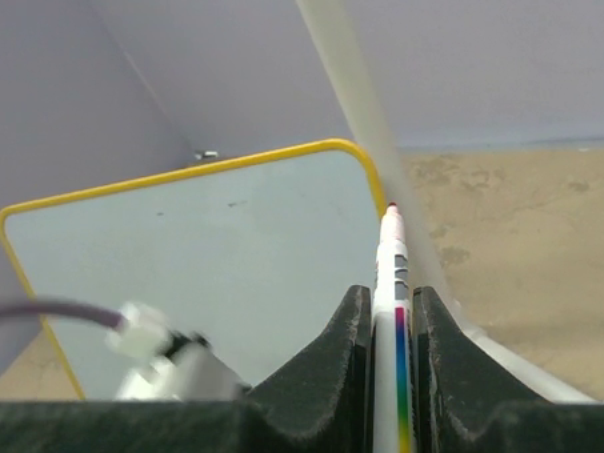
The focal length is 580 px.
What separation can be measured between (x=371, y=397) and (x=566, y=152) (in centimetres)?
64.8

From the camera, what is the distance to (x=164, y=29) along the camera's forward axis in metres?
0.93

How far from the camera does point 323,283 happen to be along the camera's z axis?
1.323 ft

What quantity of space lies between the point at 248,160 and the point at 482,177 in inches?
15.84

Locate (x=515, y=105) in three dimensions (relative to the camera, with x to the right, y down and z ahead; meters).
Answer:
(0.271, -0.155, 0.708)

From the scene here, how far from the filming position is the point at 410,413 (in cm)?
10.6

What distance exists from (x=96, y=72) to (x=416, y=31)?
53.6 centimetres

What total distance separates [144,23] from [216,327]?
64.1 cm

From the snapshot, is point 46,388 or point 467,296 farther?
point 46,388

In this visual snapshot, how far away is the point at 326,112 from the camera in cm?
88.8

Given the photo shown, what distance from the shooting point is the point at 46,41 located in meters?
0.92

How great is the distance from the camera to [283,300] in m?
0.43

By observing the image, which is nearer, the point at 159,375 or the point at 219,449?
the point at 219,449

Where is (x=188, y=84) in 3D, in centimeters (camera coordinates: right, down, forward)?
(-18.1, -23.3, 100.1)

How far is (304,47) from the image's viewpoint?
81.9 cm

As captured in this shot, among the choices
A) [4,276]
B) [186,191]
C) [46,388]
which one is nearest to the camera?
[186,191]

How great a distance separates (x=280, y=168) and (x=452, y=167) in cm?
42.0

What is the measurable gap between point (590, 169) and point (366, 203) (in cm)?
39.4

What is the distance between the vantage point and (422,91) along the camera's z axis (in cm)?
76.7

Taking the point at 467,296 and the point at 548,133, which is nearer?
the point at 467,296

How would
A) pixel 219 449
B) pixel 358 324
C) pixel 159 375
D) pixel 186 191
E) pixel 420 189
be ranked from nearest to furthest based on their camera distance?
pixel 219 449
pixel 358 324
pixel 159 375
pixel 186 191
pixel 420 189

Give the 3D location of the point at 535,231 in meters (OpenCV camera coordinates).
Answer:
(0.252, 0.005, 0.596)

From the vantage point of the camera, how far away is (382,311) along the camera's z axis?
14.2 centimetres
